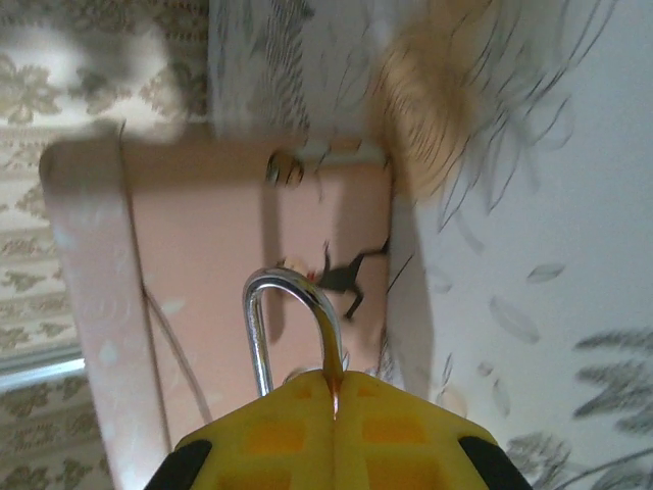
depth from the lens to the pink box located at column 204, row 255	0.098 meters
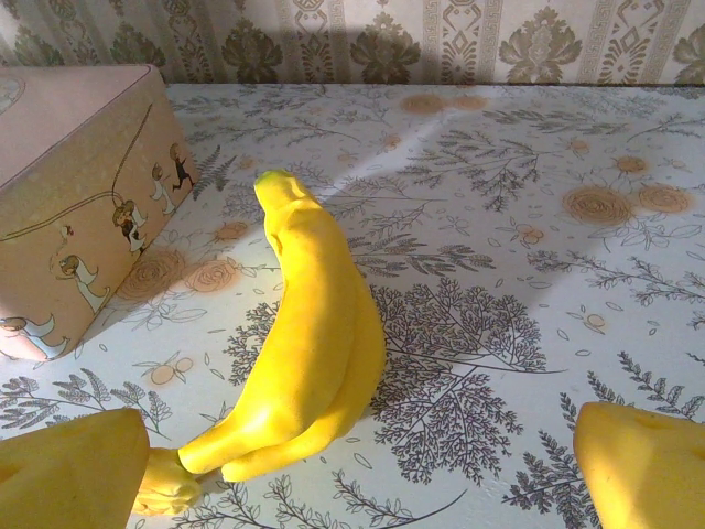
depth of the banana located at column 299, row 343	0.145 meters
